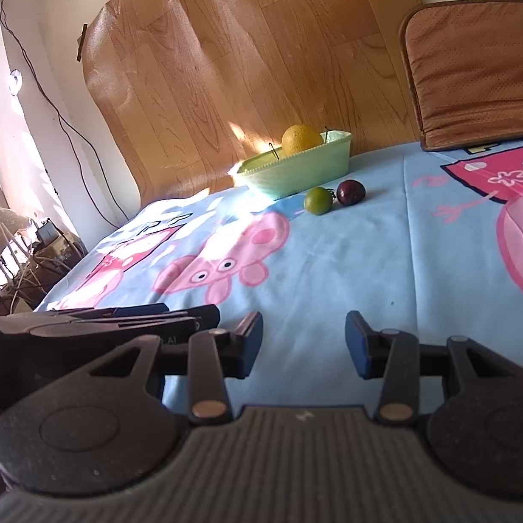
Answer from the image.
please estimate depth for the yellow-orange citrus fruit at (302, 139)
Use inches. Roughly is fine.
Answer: 17 in, roughly.
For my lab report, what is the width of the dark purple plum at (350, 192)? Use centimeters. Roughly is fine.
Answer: Probably around 3 cm.
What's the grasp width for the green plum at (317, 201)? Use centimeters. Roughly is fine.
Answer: That'd be about 3 cm.
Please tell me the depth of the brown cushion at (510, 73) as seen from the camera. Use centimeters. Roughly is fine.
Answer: 40 cm from the camera.
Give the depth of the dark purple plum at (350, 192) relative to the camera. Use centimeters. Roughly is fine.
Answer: I'd say 32 cm.
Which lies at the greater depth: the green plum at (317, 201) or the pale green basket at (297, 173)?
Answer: My answer is the pale green basket.
